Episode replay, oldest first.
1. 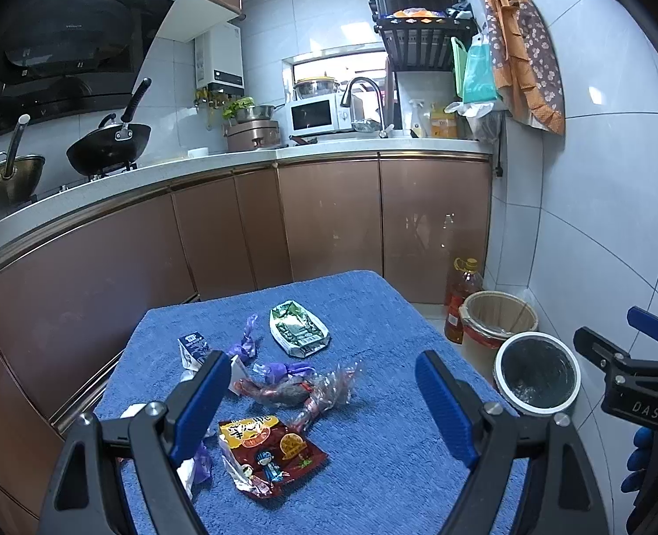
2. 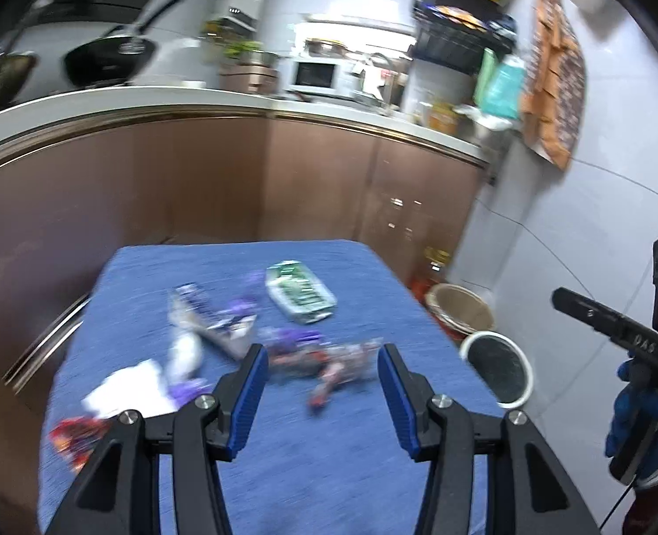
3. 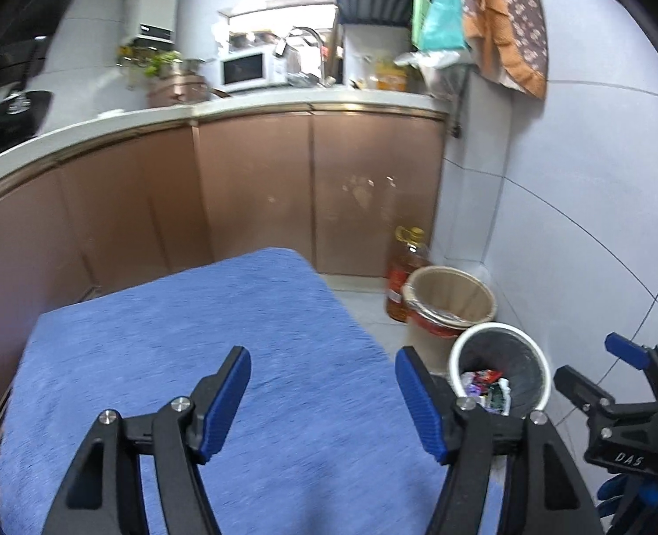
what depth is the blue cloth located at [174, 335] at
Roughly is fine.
31 cm
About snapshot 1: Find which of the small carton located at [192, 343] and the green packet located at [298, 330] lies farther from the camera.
the green packet
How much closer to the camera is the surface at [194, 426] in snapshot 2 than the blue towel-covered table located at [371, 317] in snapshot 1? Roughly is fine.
42 cm
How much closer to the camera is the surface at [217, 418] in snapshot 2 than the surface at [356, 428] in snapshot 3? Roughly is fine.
15 cm
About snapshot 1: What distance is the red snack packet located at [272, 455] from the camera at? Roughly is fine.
22 cm
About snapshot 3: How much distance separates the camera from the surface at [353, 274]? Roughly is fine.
111 cm
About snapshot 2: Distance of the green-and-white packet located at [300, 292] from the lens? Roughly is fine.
44 cm
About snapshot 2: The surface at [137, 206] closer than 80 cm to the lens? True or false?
true
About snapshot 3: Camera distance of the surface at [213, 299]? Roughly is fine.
38 cm
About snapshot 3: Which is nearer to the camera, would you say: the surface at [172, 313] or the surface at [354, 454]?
the surface at [354, 454]
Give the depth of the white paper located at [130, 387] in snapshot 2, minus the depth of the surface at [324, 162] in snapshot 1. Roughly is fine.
-85 cm
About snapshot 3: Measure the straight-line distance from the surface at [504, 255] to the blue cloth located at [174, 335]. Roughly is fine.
82 cm
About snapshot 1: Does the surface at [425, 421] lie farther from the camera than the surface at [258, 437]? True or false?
true
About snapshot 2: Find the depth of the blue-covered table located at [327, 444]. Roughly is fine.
24 cm
